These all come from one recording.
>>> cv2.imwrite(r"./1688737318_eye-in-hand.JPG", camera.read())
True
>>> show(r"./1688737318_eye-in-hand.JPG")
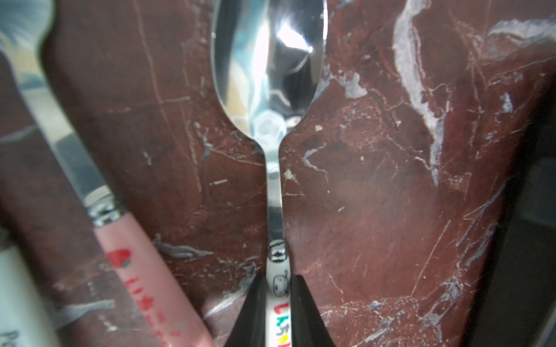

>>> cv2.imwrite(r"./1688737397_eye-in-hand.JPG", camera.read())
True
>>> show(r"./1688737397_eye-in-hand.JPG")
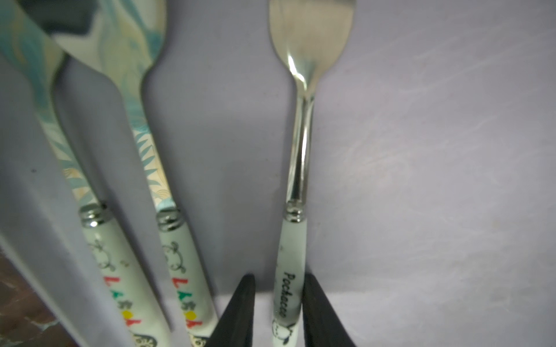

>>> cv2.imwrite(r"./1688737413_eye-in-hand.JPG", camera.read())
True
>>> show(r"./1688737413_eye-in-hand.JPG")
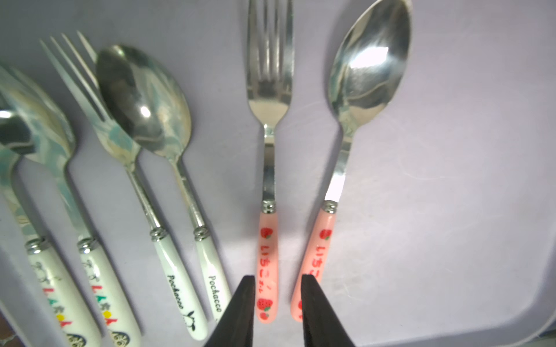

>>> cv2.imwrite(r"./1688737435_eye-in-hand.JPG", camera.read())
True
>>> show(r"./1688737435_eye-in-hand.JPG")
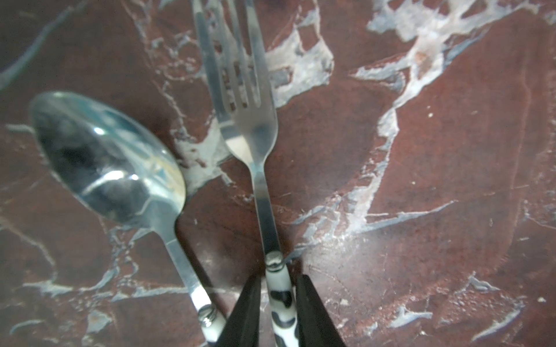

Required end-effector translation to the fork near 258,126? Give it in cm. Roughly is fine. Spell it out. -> left by one centimetre, up by seven centimetres and forward by two centimetres
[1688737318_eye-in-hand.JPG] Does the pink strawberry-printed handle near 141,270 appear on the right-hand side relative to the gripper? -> no
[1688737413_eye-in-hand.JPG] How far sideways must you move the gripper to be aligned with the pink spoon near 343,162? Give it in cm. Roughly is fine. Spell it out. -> right by four centimetres
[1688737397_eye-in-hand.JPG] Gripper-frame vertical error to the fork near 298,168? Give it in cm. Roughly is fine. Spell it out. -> up by six centimetres
